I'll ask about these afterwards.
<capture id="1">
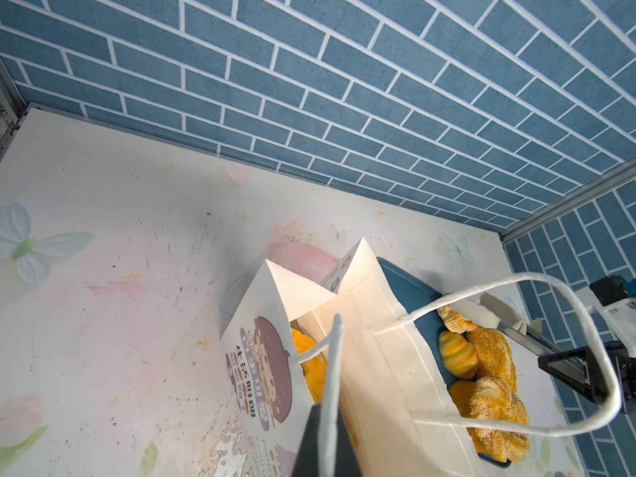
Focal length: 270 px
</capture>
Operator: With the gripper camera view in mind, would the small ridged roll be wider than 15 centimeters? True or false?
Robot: False
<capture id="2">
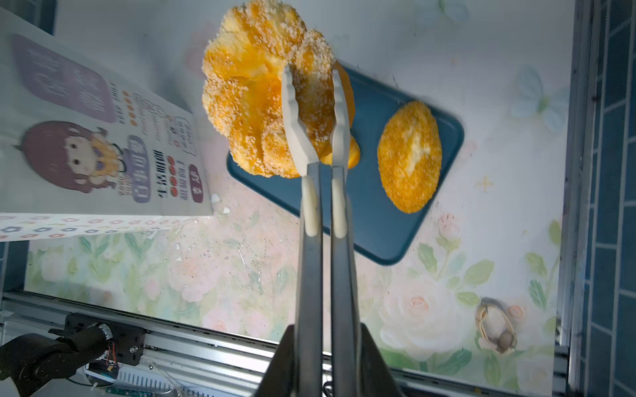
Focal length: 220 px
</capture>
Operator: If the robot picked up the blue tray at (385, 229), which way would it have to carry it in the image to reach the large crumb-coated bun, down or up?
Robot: Up
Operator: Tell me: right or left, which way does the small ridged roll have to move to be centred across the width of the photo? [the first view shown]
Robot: Left
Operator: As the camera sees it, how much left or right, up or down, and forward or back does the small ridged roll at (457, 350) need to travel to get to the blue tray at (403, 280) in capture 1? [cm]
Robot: 8.0 centimeters to the left, 12.0 centimeters up, 8.2 centimeters forward
